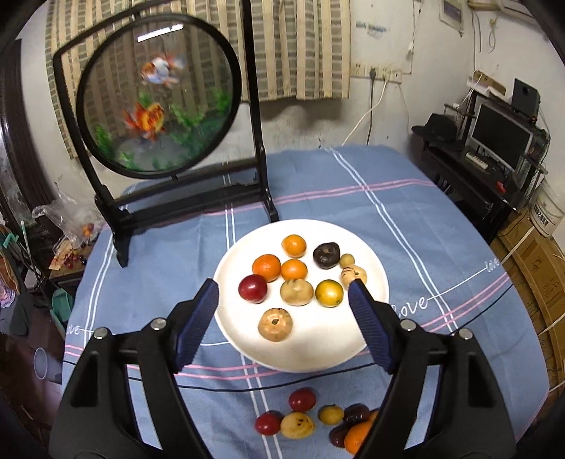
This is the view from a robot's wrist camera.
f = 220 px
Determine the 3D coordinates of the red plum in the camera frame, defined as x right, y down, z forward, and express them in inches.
-1.5, 3.4, 11.0
